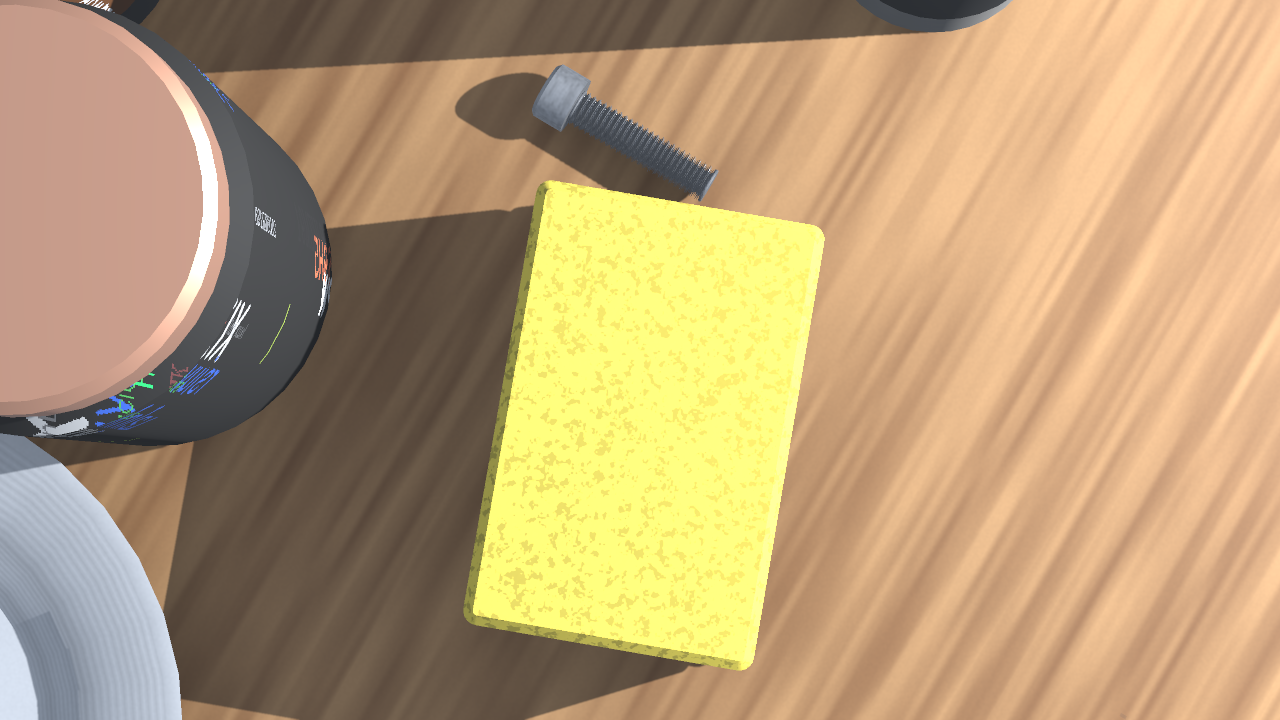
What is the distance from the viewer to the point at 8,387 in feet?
1.270

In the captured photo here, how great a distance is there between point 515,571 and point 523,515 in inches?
0.43

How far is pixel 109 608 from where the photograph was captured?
502 mm

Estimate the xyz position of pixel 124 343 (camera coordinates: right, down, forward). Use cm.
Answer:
(-8.1, -0.3, 38.8)

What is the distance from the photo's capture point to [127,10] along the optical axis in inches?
19.98

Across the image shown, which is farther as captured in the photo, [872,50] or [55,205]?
[872,50]

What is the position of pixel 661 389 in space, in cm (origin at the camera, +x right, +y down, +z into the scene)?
(0.4, 0.6, 47.7)

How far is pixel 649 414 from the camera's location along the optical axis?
477 mm

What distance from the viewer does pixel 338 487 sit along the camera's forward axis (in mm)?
516

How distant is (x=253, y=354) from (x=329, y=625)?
0.285ft

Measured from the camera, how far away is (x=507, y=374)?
1.571 ft

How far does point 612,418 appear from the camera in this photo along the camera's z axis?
1.565 ft

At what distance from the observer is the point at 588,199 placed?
47.9 centimetres

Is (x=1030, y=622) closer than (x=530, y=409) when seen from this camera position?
No

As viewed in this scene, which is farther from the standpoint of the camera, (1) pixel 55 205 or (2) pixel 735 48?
(2) pixel 735 48

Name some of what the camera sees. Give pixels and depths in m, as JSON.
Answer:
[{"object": "sponge", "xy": [644, 425], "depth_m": 0.477}]

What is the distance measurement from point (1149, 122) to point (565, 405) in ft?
0.468
